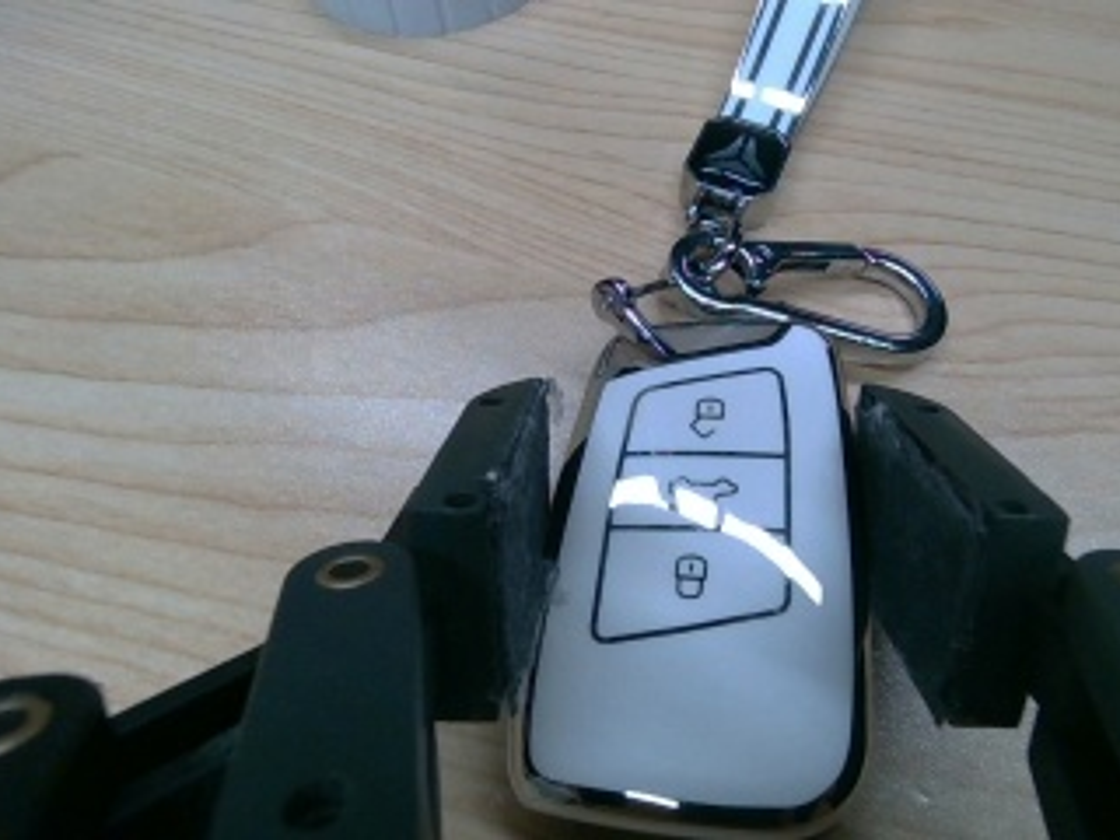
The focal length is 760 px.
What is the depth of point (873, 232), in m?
0.137
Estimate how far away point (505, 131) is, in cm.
14.8
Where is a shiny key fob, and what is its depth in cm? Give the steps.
Location: (687, 715)
Endpoints: (554, 581), (855, 581)
Size in pixels = 855 - 554 = 301 px
Real size: about 3.2 cm
Depth = focal length * real size / size in pixels = 760 * 3.2 / 301 = 8.1 cm
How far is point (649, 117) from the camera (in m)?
0.150
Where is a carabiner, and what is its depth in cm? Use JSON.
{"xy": [761, 260], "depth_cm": 11.6}
